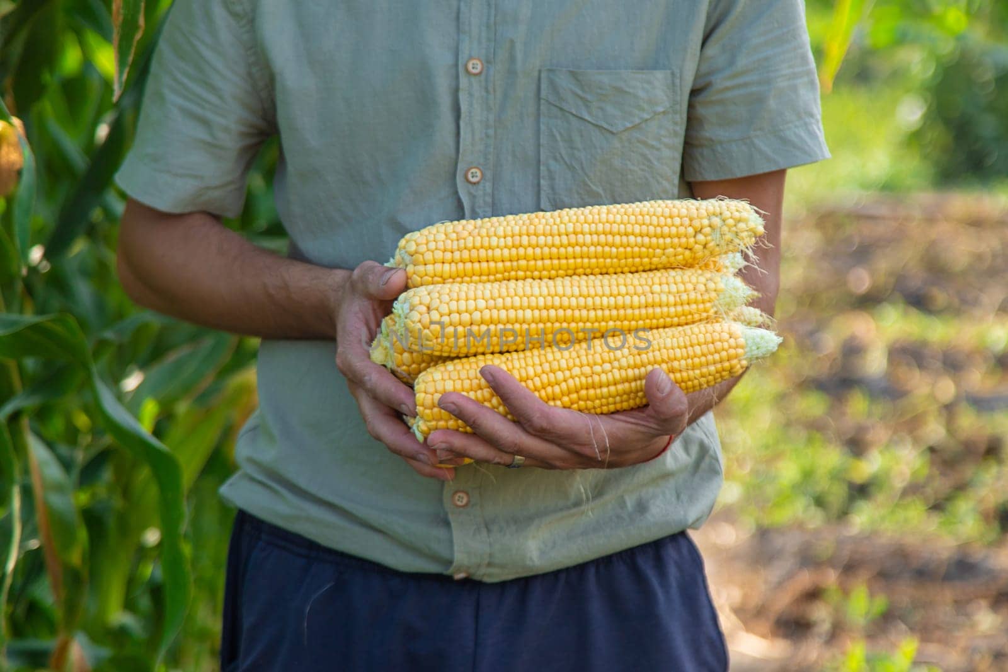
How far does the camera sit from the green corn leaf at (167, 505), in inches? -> about 47.8 in
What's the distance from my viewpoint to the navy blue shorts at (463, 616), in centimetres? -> about 111.5 cm
